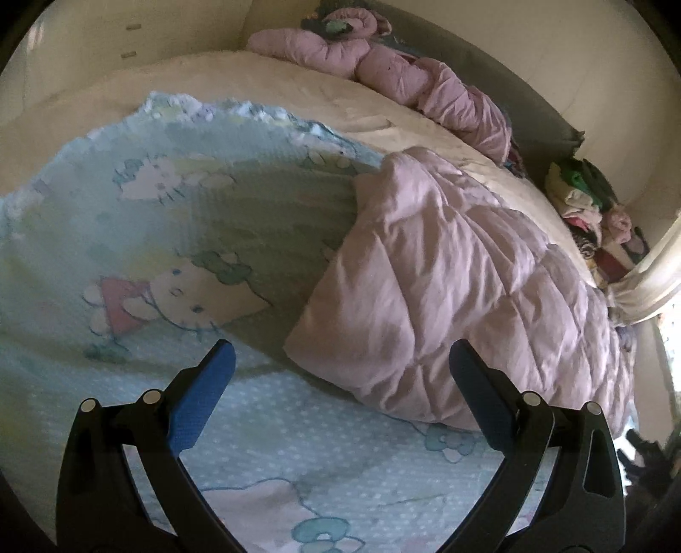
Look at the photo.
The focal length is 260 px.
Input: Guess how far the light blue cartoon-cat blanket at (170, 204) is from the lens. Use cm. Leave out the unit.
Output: 18.1
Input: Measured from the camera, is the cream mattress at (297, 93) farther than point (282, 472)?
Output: yes
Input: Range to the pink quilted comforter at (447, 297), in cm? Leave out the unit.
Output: 13.2
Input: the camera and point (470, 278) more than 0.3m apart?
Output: no
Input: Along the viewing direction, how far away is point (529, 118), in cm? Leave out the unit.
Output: 121.8
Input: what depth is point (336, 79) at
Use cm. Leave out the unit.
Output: 89.0
